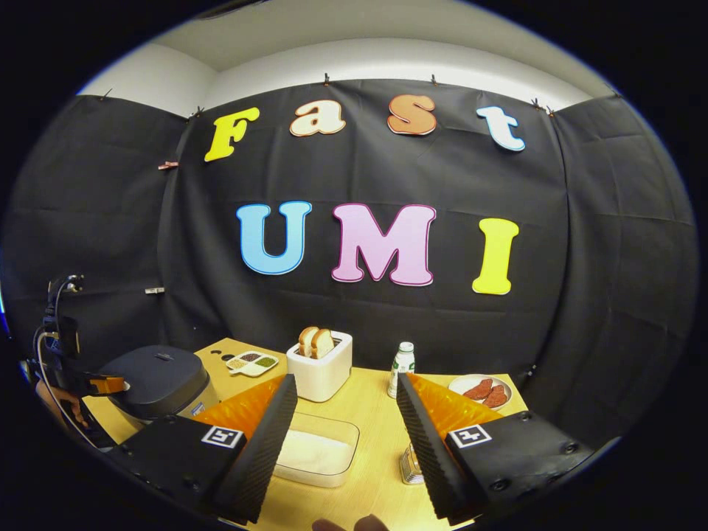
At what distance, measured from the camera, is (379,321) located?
83.7cm

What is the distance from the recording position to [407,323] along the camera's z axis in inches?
32.28

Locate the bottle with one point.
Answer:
[400, 367]

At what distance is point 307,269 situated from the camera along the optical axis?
2.860ft

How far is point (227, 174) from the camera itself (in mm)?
902

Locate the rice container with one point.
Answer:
[317, 453]

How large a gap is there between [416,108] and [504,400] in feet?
4.161

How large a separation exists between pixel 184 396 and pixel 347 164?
0.944m

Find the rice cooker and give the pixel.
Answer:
[158, 376]

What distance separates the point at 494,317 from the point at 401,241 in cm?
48.8

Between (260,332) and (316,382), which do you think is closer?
(316,382)

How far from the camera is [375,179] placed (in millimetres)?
824

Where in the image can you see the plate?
[462, 385]

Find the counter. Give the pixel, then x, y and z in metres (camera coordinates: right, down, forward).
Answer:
(361, 413), at (0.024, 0.440, 0.505)

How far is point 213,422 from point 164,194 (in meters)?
1.429

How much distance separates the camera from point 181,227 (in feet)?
3.130

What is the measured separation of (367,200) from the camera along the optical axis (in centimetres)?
83.0

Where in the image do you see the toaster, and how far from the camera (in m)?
[320,372], 0.525 m

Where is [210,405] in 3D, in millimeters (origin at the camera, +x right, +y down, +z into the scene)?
(-297, 328, 336)

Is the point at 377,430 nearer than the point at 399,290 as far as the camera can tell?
Yes

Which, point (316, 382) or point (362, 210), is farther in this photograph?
point (362, 210)

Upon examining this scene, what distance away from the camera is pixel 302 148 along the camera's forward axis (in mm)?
860

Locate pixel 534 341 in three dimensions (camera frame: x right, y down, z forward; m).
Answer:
(0.762, 0.350, 0.724)
